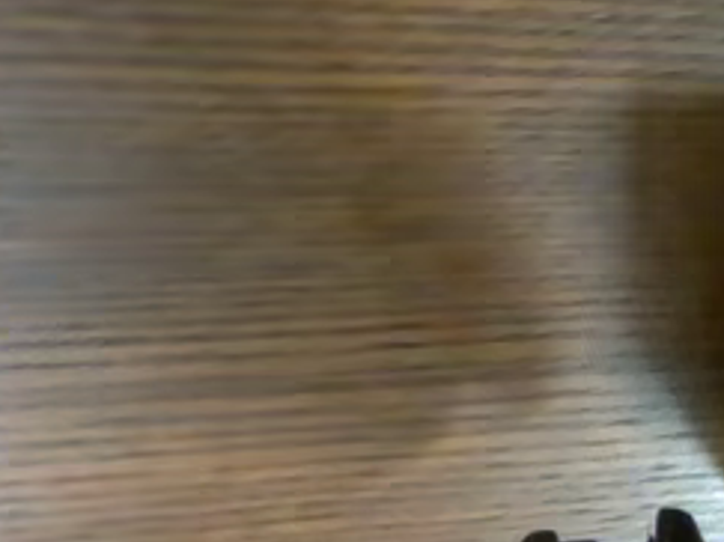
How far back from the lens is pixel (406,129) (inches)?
Somewhere near 3.5 in.

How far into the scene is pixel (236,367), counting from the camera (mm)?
Pixel (236,367) sits about 103 mm away.

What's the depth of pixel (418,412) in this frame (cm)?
It's about 10.6 cm away.

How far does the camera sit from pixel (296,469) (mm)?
Depth: 109 mm.

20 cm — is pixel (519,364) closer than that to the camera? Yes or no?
yes

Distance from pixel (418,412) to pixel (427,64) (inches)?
I'd say 1.5 in.

